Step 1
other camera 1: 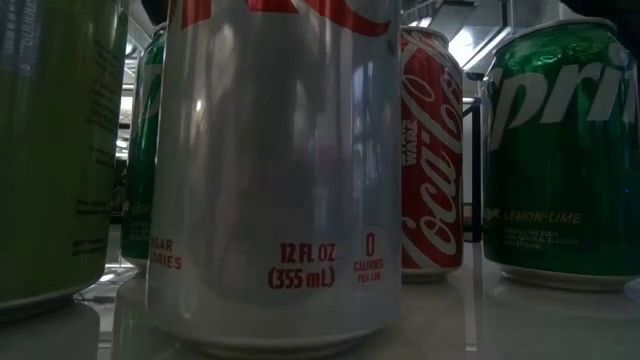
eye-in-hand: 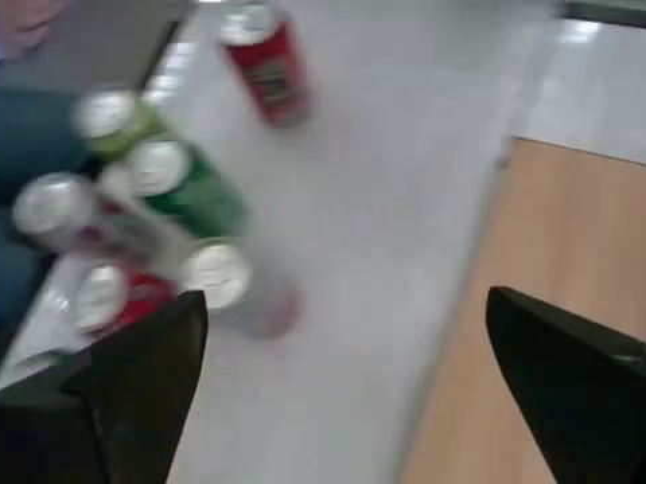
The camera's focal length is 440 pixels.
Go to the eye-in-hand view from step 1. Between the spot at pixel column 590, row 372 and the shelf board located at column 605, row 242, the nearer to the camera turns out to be the spot at pixel column 590, row 372.
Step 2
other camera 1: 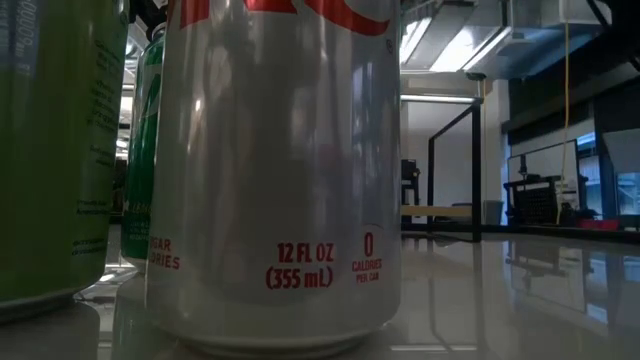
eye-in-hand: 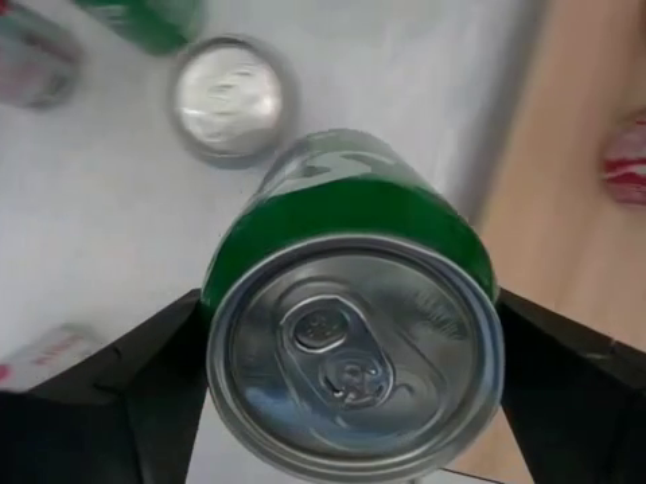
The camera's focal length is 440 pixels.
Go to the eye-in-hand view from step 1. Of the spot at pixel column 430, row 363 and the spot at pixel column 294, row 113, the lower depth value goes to the spot at pixel column 430, row 363.
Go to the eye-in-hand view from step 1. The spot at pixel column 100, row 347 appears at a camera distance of 2.9 inches.
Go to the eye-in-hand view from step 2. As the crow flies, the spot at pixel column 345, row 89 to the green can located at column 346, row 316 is 10.8 inches.
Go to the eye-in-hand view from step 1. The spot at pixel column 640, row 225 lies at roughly 13.4 inches from the camera.
